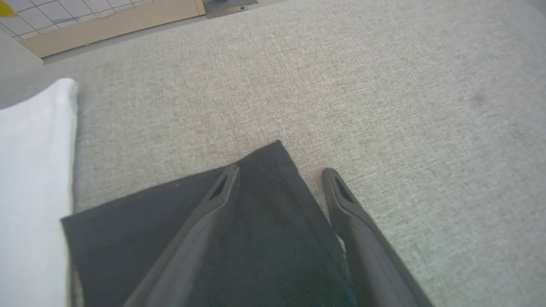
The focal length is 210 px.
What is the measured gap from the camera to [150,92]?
11.6 cm

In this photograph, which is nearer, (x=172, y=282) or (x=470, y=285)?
(x=172, y=282)

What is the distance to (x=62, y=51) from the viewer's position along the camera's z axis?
21.91 inches

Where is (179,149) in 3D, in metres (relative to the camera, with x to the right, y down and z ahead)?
(-0.046, -0.002, 0.103)

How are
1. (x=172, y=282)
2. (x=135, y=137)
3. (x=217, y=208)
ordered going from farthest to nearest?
(x=135, y=137), (x=217, y=208), (x=172, y=282)

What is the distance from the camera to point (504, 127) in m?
0.114

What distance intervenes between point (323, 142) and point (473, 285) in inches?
3.51

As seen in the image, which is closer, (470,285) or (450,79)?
(470,285)

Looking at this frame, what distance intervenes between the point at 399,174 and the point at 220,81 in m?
0.106

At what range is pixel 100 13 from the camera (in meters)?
0.498

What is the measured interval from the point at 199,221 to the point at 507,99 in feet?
0.604

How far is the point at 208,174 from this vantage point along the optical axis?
0.325ft

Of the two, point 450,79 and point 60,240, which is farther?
point 450,79

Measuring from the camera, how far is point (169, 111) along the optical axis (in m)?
0.111

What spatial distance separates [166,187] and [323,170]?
7.3cm

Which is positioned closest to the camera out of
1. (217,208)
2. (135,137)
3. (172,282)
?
(172,282)

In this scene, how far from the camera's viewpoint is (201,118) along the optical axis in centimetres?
11.0

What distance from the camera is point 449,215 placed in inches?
3.75

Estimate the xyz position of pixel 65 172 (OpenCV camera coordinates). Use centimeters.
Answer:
(-9.8, 0.9, 9.6)

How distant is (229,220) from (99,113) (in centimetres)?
9.3

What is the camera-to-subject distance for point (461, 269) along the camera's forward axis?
0.088m

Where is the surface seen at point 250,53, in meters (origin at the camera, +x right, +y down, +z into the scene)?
(-0.014, -0.062, 0.129)

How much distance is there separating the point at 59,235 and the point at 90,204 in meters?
0.017
